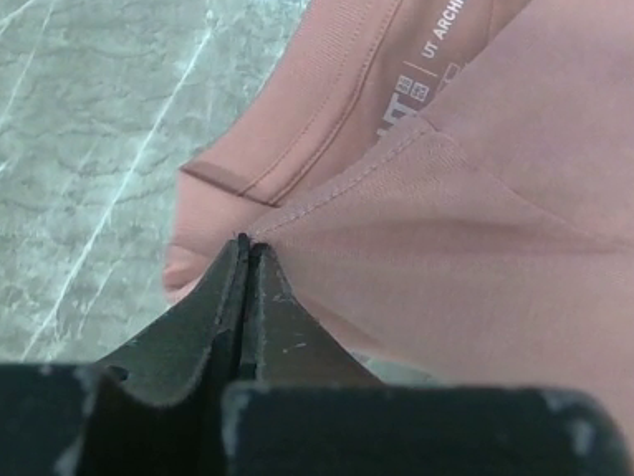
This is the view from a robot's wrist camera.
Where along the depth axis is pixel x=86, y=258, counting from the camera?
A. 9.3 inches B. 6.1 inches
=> A.
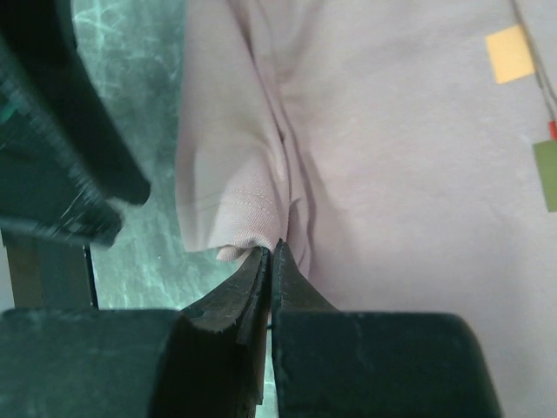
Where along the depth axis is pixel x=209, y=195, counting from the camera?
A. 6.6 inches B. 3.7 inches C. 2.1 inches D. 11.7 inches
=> A.
